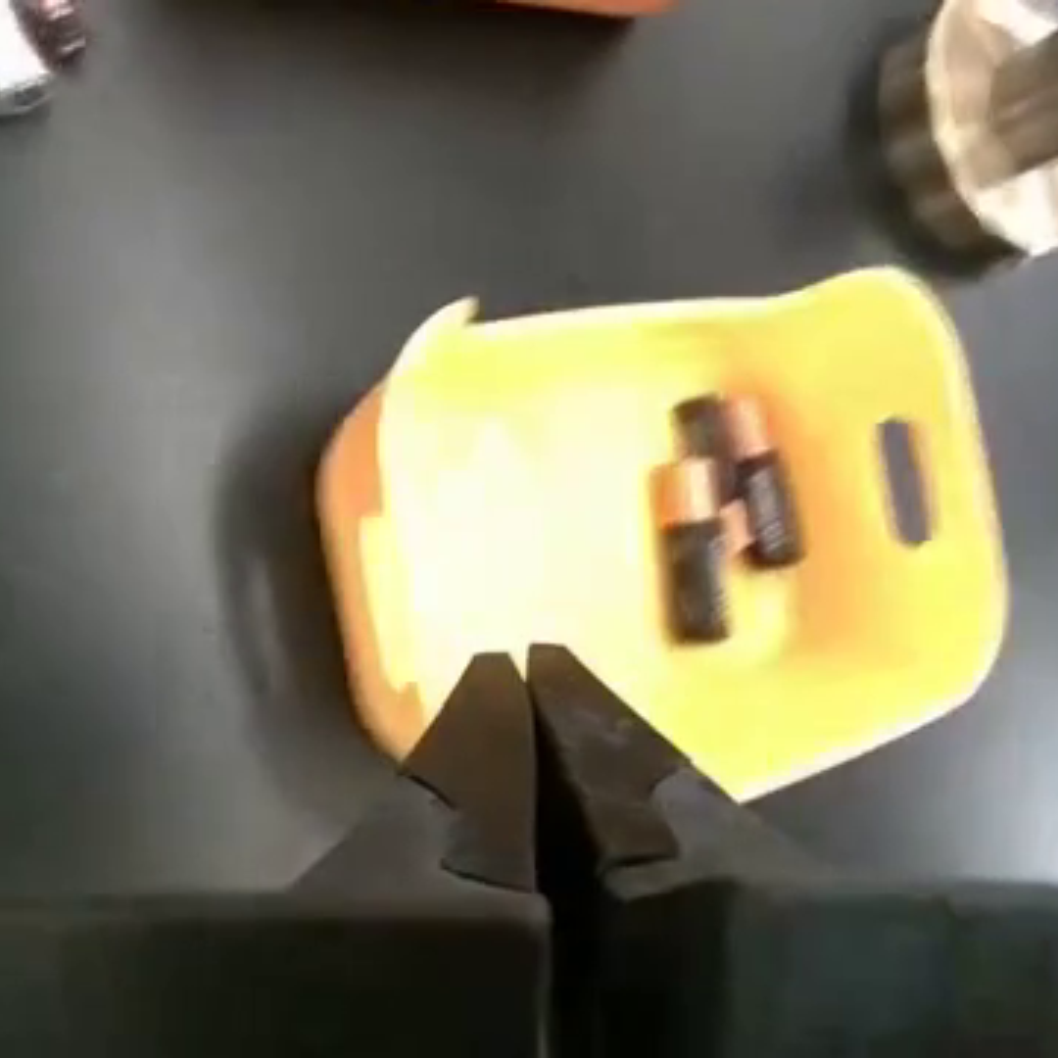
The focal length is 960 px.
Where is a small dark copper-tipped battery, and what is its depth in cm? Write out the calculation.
Position in the image: (689, 480)
Edges: (682, 459), (705, 637)
Apparent size = sqrt((705 - 682)^2 + (637 - 459)^2) = 179 px
Physical size: about 4.6 cm
Depth = focal length * physical size / apparent size = 960 * 4.6 / 179 = 24.7 cm
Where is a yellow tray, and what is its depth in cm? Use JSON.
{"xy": [498, 451], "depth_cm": 22.8}
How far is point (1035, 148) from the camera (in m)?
0.311
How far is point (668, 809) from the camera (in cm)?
6.9
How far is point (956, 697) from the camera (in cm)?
22.2
